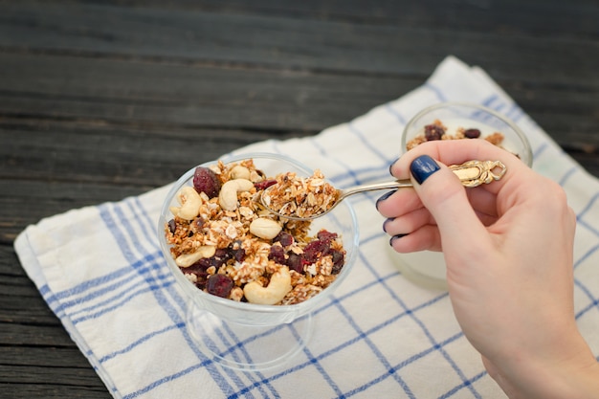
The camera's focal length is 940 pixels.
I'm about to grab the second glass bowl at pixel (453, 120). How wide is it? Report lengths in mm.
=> 80 millimetres.
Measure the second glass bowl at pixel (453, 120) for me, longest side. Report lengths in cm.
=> 11.7 centimetres.
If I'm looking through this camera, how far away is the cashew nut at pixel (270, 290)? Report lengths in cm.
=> 46.6 centimetres.
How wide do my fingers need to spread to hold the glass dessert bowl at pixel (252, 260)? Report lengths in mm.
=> 110 millimetres.
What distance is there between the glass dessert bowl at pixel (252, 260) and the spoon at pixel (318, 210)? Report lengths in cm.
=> 4.9 centimetres.
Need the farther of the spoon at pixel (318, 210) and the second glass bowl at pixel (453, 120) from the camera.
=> The second glass bowl.
